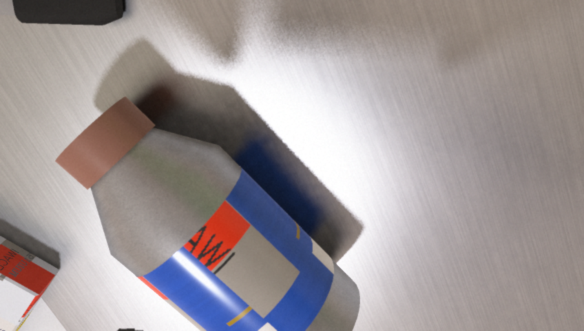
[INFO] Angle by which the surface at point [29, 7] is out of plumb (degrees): 90
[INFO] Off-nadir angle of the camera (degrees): 21
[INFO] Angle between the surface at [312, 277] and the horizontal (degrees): 59
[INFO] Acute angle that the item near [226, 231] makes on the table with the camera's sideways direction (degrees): 48
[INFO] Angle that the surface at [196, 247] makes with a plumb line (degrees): 72
